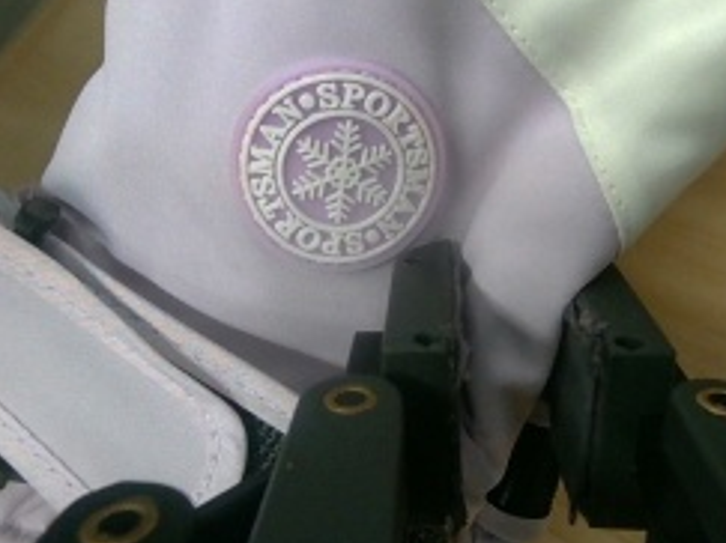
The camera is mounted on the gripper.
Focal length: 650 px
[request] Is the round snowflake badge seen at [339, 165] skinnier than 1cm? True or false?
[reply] False.
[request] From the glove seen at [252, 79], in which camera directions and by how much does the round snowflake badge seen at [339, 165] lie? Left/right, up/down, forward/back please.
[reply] 1.0cm to the right, 1.0cm down, 0.4cm forward.
